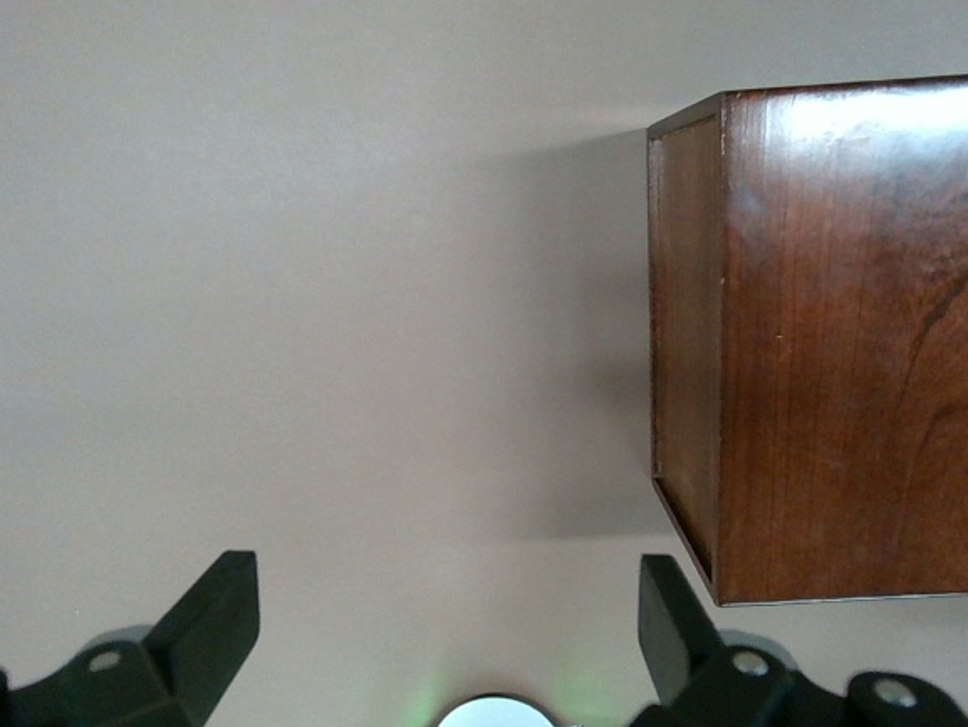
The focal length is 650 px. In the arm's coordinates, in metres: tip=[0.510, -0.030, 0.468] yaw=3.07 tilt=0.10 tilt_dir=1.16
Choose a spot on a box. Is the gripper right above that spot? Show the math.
Box: pixel (853, 336)
Going straight down, the gripper lands at: (493, 320)
Error right in the image ~ 0.235 m
Error up in the image ~ 0.016 m (measured parallel to the ground, though from here the point appears below the landing spot)
Image right, in the arm's axes = (cos(yaw), sin(yaw)) = (cos(3.07), sin(3.07)) = (-0.997, 0.072)
Image up, in the arm's axes = (-sin(yaw), cos(yaw)) = (-0.072, -0.997)
Move = error right * image right + error up * image up = 0.235 * (-0.997, 0.072) + 0.016 * (-0.072, -0.997) = (-0.235, 0.001) m
New position = tip + move = (0.510, -0.030) + (-0.235, 0.001) = (0.275, -0.029) m
Length of the move = sqrt((-0.235)**2 + 0.001**2) = 0.235 m
Lined up (within 0.02 m)? 0.235 >= 0.02, so no
